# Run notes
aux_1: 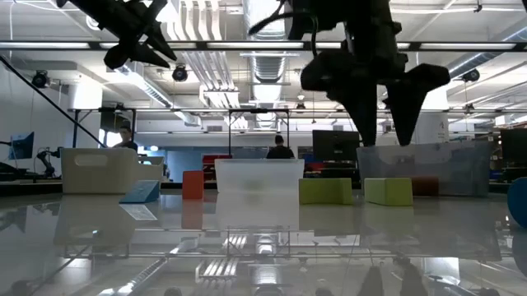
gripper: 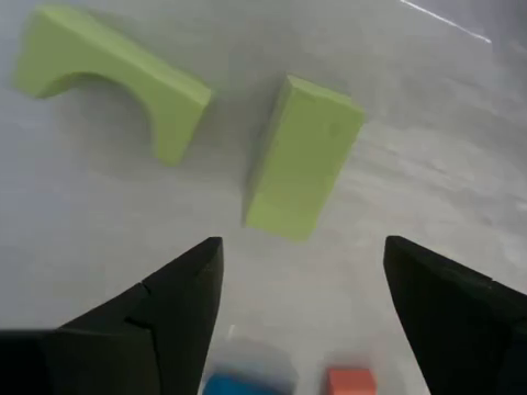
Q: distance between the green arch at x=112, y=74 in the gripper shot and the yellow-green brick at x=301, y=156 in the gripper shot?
The real-world distance between the green arch at x=112, y=74 in the gripper shot and the yellow-green brick at x=301, y=156 in the gripper shot is approximately 7.3 centimeters.
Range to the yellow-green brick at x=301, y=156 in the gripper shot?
The yellow-green brick at x=301, y=156 in the gripper shot has a depth from the camera of 13.9 centimeters.
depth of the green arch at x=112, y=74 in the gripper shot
The z-distance from the camera to the green arch at x=112, y=74 in the gripper shot is 12.4 centimeters.
